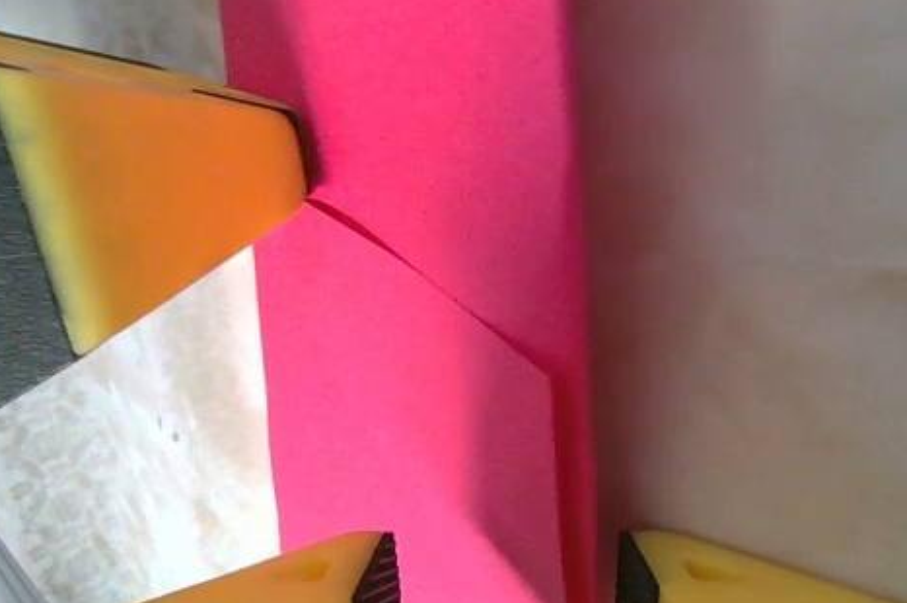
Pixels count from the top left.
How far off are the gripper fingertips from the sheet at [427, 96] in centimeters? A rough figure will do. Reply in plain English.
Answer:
The gap between the jaw tips and the sheet at [427, 96] is about 6 centimetres.
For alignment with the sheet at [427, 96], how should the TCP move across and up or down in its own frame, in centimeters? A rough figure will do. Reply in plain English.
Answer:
The sideways and vertical offset from the gripper's axis to the sheet at [427, 96] is 1 centimetre to the left and 5 centimetres up.
